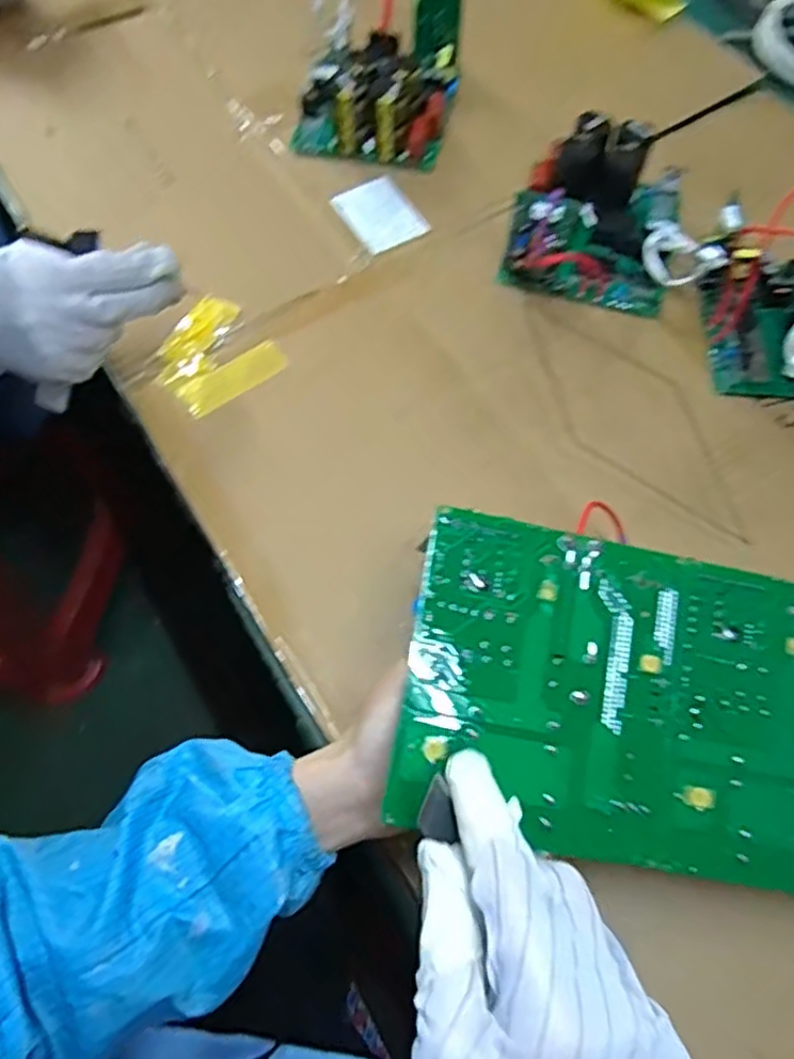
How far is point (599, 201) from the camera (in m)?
0.514
